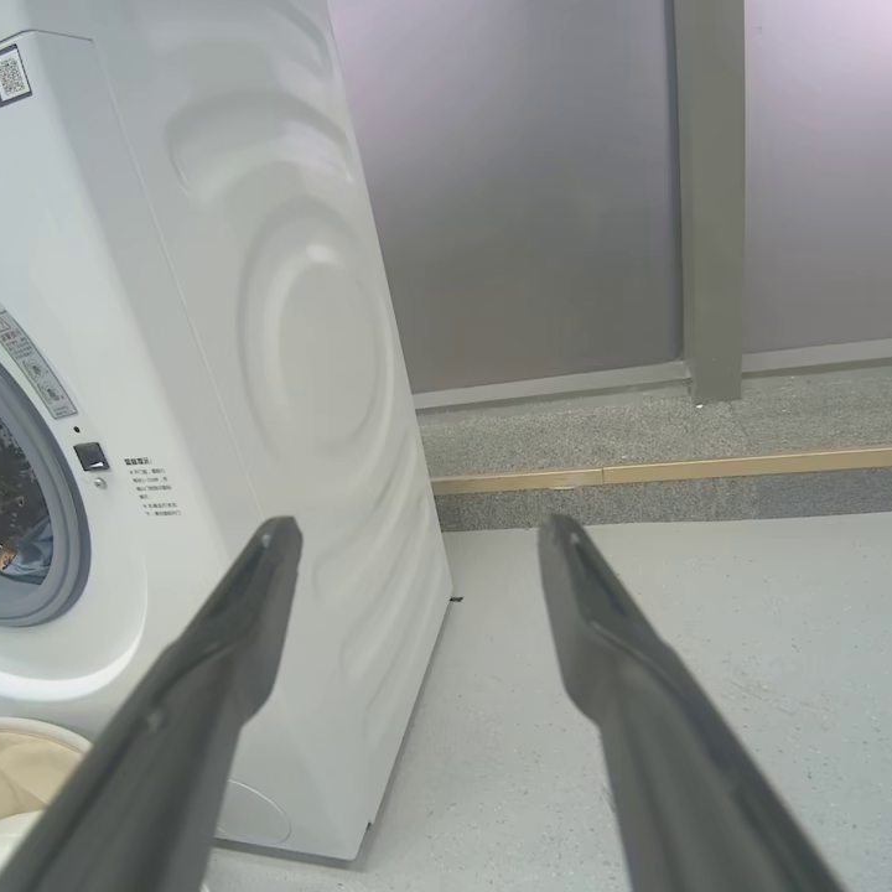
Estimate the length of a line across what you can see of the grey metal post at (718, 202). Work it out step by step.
Actual span: about 10.9 cm
Edge pixels: (679, 203), (745, 202)
Span in pixels = sqrt((745 - 679)^2 + (203 - 202)^2) = 66 px
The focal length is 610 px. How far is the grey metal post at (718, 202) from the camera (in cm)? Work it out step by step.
Distance = focal length * actual span / span in pixels = 610 * 10.9 / 66 = 100.7 cm
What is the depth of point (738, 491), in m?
0.992
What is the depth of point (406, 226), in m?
1.217
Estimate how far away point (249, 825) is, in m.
0.598
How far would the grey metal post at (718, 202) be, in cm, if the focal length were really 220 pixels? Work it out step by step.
Distance = focal length * actual span / span in pixels = 220 * 10.9 / 66 = 36.3 cm
